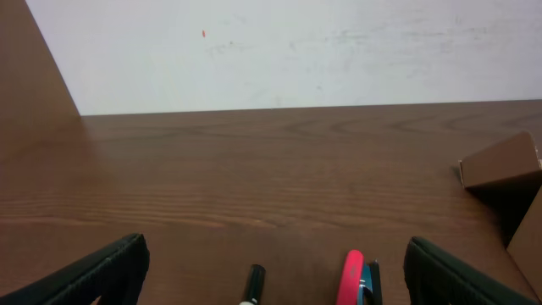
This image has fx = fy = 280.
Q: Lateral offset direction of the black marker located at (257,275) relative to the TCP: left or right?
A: Left.
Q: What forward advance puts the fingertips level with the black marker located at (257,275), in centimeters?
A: 10.9 centimeters.
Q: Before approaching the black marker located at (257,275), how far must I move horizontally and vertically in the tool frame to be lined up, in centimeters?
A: Left by 1.5 centimeters, down by 14.4 centimeters.
